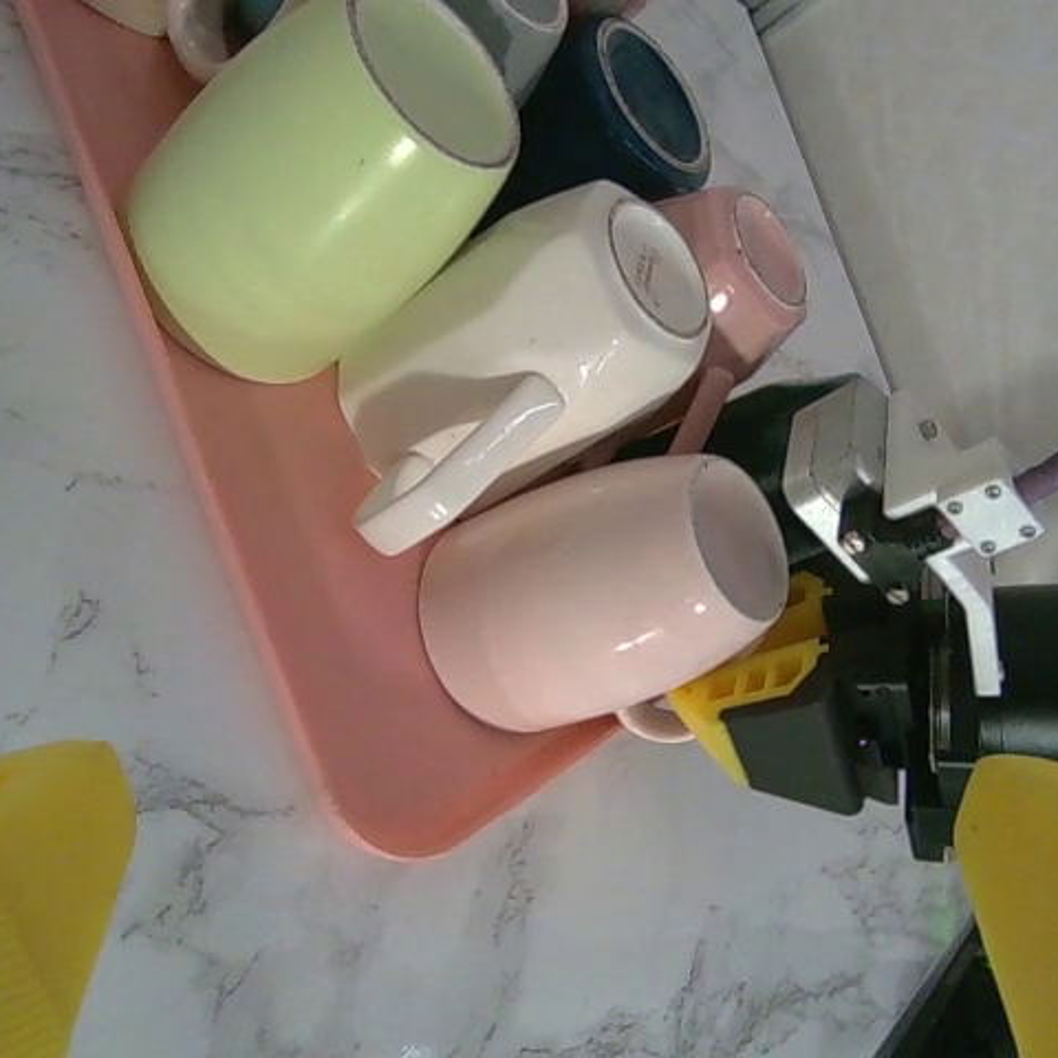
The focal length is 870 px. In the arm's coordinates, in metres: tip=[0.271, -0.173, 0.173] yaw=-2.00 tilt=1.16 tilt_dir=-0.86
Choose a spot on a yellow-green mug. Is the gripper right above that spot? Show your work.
Yellow-green mug: pixel (309, 188)
Going straight down, the gripper lands at: (66, 874)
Offset right in the picture ≈ -0.005 m (measured parallel to the ground, though from here the point appears right of the landing spot)
Offset up in the picture ≈ 0.156 m
Picture right, in the arm's axes = (cos(yaw), sin(yaw)) = (cos(-2.00), sin(-2.00)) = (-0.416, -0.909)
Picture up, in the arm's axes = (-sin(yaw), cos(yaw)) = (0.909, -0.416)
Move = offset right × picture right + offset up × picture up = -0.005 × (-0.416, -0.909) + 0.156 × (0.909, -0.416) = (0.144, -0.060) m
Goal = tip + move = (0.271, -0.173) + (0.144, -0.060) = (0.415, -0.233) m
Distance to move = √(0.144² + (-0.060)²) = 0.156 m
Lined up (within 0.02 m)? 0.156 ≥ 0.02, so no
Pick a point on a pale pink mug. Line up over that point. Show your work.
Pale pink mug: pixel (580, 600)
Going straight down, the gripper lands at: (66, 874)
Offset right in the picture ≈ 0.103 m
Offset up in the picture ≈ 0.079 m
Picture right, in the arm's axes = (cos(yaw), sin(yaw)) = (cos(-2.00), sin(-2.00)) = (-0.416, -0.909)
Picture up, in the arm's axes = (-sin(yaw), cos(yaw)) = (0.909, -0.416)
Move = offset right × picture right + offset up × picture up = 0.103 × (-0.416, -0.909) + 0.079 × (0.909, -0.416) = (0.029, -0.126) m
Goal = tip + move = (0.271, -0.173) + (0.029, -0.126) = (0.300, -0.299) m
Distance to move = √(0.029² + (-0.126)²) = 0.129 m
Lined up before moving (within 0.02 m)? 0.129 ≥ 0.02, so no
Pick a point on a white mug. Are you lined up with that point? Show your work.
White mug: pixel (536, 362)
Going straight down, the gripper lands at: (66, 874)
Offset right in the picture ≈ 0.062 m
Offset up in the picture ≈ 0.132 m
Picture right, in the arm's axes = (cos(yaw), sin(yaw)) = (cos(-2.00), sin(-2.00)) = (-0.416, -0.909)
Picture up, in the arm's axes = (-sin(yaw), cos(yaw)) = (0.909, -0.416)
Move = offset right × picture right + offset up × picture up = 0.062 × (-0.416, -0.909) + 0.132 × (0.909, -0.416) = (0.094, -0.111) m
Goal = tip + move = (0.271, -0.173) + (0.094, -0.111) = (0.365, -0.284) m
Distance to move = √(0.094² + (-0.111)²) = 0.145 m
Lined up (within 0.02 m)? 0.145 ≥ 0.02, so no
